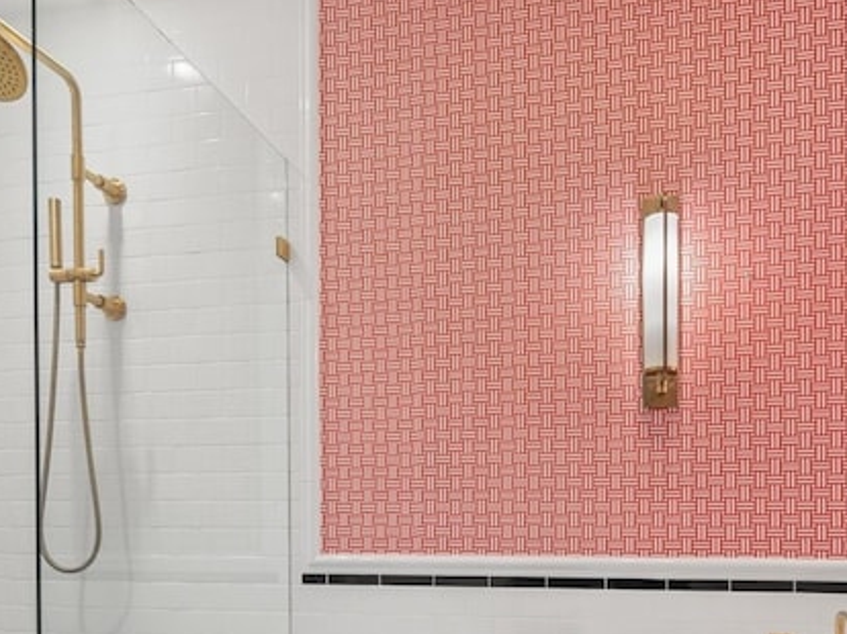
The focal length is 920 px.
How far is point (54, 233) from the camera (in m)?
1.697
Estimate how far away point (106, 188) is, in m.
1.855
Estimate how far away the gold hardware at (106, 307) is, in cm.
182.6
